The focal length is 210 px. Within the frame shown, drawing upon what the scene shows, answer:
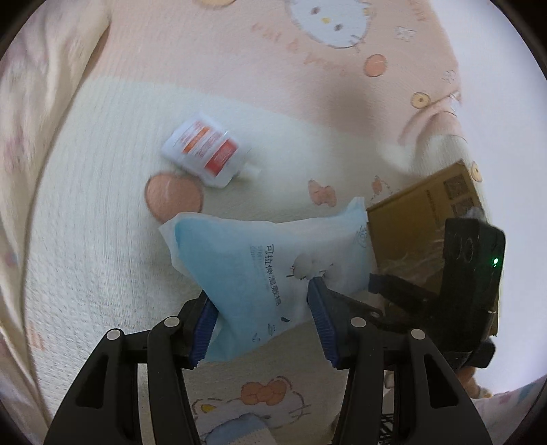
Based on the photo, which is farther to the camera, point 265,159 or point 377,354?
point 265,159

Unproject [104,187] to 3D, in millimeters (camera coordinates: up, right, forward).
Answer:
(35, -145, 139)

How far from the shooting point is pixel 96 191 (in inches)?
5.27

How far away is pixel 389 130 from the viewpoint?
46.2 centimetres

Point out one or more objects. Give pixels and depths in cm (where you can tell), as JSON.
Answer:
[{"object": "cardboard box", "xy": [427, 212], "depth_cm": 24.0}, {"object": "blue wipes pouch", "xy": [259, 246], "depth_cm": 11.1}, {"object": "printed mat", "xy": [85, 257]}, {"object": "small red-and-white spout pouch", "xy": [204, 154], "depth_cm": 19.3}]

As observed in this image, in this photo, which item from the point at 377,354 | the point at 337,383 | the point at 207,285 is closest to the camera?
the point at 377,354

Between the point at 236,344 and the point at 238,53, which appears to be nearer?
the point at 236,344

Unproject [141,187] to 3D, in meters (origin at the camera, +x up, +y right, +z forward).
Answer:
(0.035, -0.114, 0.159)

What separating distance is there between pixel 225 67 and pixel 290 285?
0.29 metres

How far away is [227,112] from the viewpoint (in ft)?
0.77

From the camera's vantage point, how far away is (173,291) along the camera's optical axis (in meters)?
0.15

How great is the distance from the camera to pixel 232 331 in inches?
4.14

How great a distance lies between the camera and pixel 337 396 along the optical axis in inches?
7.82

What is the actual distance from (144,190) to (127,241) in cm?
4.8

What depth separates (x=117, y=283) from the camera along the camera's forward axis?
0.418 feet

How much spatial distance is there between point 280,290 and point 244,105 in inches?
9.75

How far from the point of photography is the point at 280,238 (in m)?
0.12

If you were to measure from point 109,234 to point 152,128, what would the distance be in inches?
4.57
